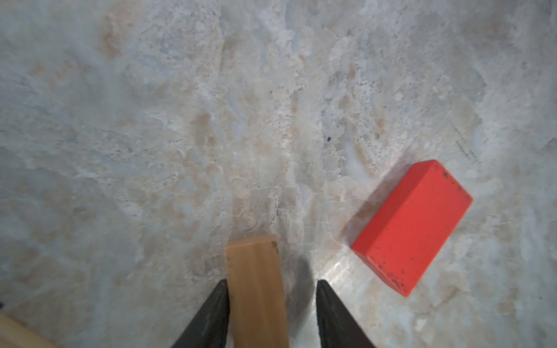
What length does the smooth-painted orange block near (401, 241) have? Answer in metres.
0.062 m.
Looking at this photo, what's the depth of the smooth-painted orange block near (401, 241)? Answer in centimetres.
9.6 cm.
